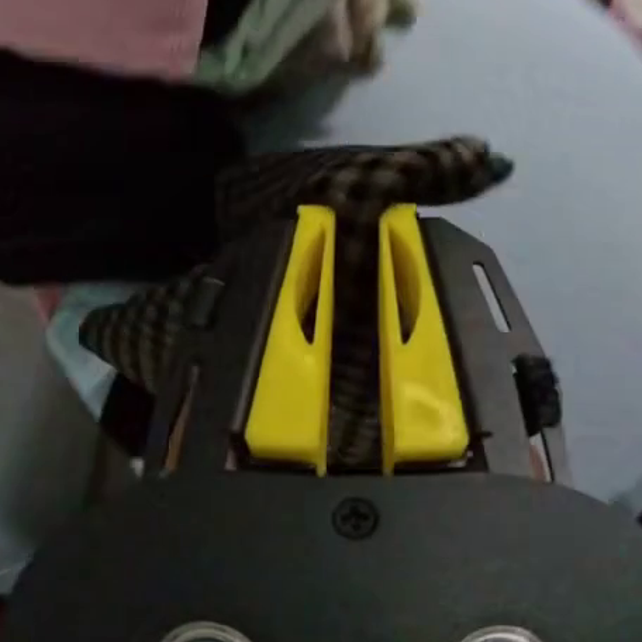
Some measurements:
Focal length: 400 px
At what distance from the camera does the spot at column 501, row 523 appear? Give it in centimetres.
approximately 5.3 centimetres
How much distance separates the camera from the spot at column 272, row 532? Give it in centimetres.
approximately 5.5 centimetres
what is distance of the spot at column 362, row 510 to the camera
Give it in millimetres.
approximately 58 millimetres
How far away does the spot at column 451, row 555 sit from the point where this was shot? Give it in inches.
approximately 2.0 inches
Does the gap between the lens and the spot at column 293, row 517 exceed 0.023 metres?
yes
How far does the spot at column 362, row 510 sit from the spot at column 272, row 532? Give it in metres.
approximately 0.013 metres
